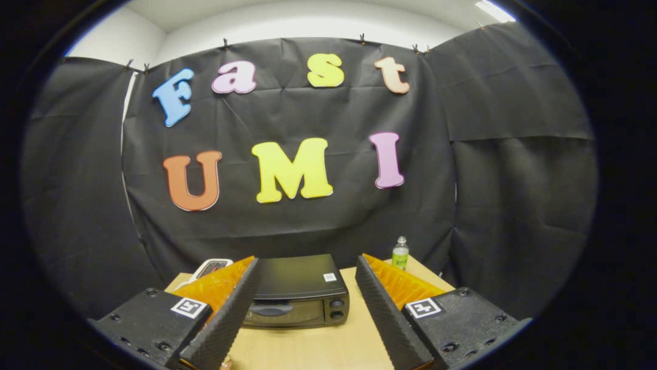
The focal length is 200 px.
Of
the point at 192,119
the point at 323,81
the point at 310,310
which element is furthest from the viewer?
the point at 323,81

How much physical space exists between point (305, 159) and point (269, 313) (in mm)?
716

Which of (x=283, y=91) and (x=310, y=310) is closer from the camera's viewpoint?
(x=310, y=310)

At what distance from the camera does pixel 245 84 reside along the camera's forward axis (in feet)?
2.67

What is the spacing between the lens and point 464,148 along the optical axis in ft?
3.09

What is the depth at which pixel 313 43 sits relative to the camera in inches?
35.01

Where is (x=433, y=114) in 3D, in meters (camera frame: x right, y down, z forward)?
(0.638, -0.484, 1.012)

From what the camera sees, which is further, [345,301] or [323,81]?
[323,81]

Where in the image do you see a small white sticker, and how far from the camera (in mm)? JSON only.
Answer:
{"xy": [330, 277], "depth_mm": 469}

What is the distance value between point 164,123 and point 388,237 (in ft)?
4.41

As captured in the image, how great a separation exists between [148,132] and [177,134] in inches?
8.22

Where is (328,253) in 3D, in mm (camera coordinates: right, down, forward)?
(3, 365, 881)

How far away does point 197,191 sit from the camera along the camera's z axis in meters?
0.77

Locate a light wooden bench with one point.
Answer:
[306,350]

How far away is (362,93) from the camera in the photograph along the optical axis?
0.96m

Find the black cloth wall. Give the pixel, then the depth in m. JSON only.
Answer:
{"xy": [294, 216], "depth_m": 0.857}

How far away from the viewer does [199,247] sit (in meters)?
0.74

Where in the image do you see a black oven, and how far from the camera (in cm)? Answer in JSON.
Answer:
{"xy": [295, 292], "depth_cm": 40.2}

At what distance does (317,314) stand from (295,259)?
219mm

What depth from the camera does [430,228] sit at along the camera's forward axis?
39.30 inches

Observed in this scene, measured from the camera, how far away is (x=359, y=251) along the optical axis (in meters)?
0.92

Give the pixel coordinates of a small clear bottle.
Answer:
(400, 253)
